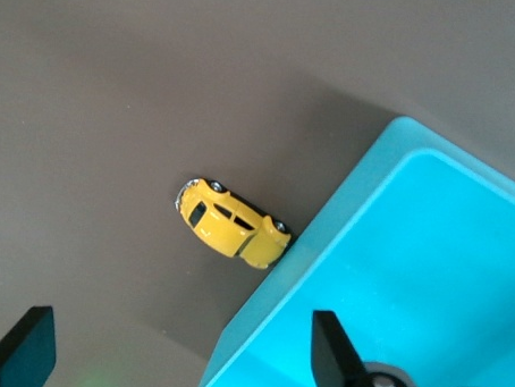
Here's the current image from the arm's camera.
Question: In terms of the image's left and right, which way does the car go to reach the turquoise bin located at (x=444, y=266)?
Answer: Right.

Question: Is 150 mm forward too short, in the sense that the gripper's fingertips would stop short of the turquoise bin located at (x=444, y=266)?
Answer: Yes.

